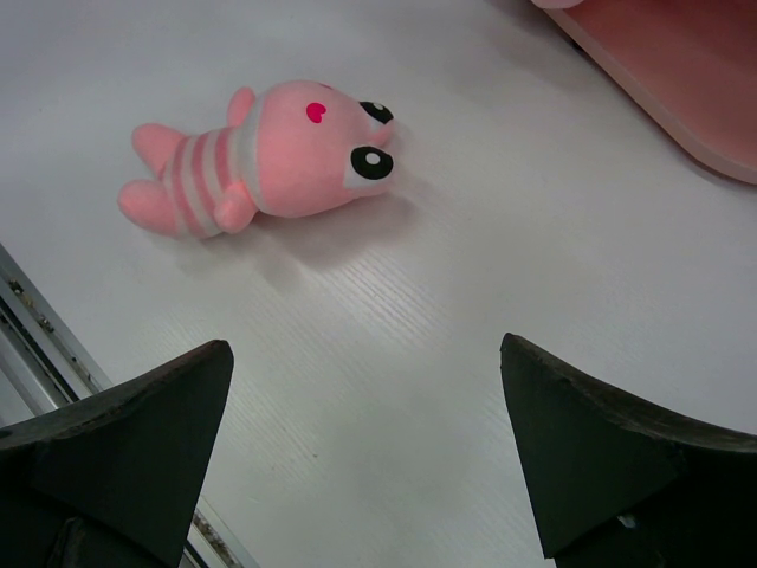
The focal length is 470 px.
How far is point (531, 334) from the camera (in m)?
0.328
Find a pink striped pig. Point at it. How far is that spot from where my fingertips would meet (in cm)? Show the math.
Where the fingertips would meet: at (364, 348), depth ≈ 14.9 cm
Pink striped pig: at (298, 153), depth ≈ 29.8 cm
Ahead = object depth − fingertip depth = 29.8 − 14.9 = 14.9 cm
Right of the fingertips ≈ -4.7 cm
Down from the fingertips ≈ -10.5 cm
Total distance = √(ahead² + right² + down²) = √(14.9² + (-4.7)² + (-10.5)²) = 18.8 cm
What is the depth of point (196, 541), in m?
0.322
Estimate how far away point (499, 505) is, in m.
0.301
